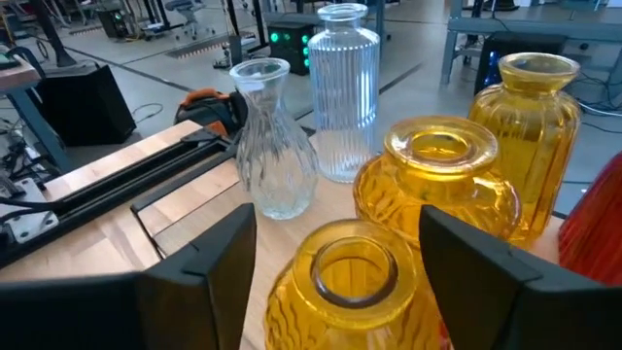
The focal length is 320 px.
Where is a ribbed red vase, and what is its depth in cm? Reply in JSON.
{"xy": [590, 231], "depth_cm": 17.1}
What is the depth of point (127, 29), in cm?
477.7
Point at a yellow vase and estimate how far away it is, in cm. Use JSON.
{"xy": [432, 169], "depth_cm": 11.9}
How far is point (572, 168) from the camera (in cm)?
172.4
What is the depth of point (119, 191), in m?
0.517
